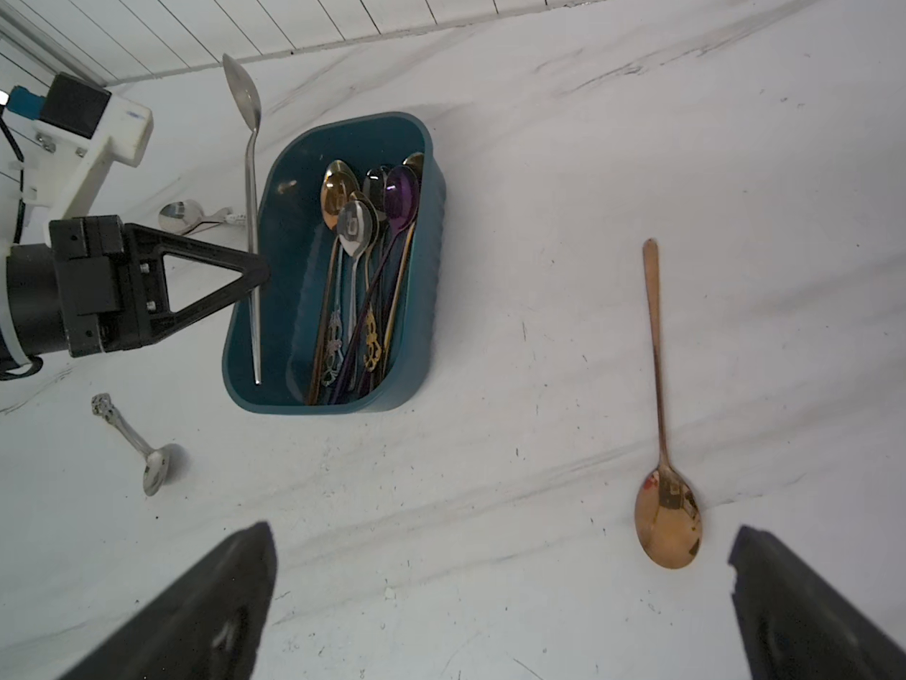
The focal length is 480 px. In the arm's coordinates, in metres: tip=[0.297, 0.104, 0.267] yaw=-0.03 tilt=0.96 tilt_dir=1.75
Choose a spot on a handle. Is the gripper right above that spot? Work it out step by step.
Handle: at (651, 244)
Where the gripper would land: (610, 546)
Gap right in the image ≈ 0.050 m
Gap up in the image ≈ 0.199 m
Image right, in the arm's axes = (cos(yaw), sin(yaw)) = (cos(-0.03), sin(-0.03)) = (1.000, -0.030)
Image up, in the arm's axes = (-sin(yaw), cos(yaw)) = (0.030, 1.000)
Move = gap right × image right + gap up × image up = 0.050 × (1.000, -0.030) + 0.199 × (0.030, 1.000) = (0.056, 0.198) m
Target = tip + move = (0.297, 0.104) + (0.056, 0.198) = (0.353, 0.302) m
Length of the move = √(0.056² + 0.198²) = 0.206 m
Lined up (within 0.02 m)? 0.206 ≥ 0.02, so no
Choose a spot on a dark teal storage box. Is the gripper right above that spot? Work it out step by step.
Dark teal storage box: at (378, 139)
Where the gripper would land: (610, 546)
Gap right in the image ≈ -0.179 m
Gap up in the image ≈ 0.311 m
Image right, in the arm's axes = (cos(yaw), sin(yaw)) = (cos(-0.03), sin(-0.03)) = (1.000, -0.030)
Image up, in the arm's axes = (-sin(yaw), cos(yaw)) = (0.030, 1.000)
Move = gap right × image right + gap up × image up = -0.179 × (1.000, -0.030) + 0.311 × (0.030, 1.000) = (-0.170, 0.316) m
Target = tip + move = (0.297, 0.104) + (-0.170, 0.316) = (0.127, 0.420) m
Length of the move = √((-0.170)² + 0.316²) = 0.359 m
Lined up (within 0.02 m)? 0.359 ≥ 0.02, so no
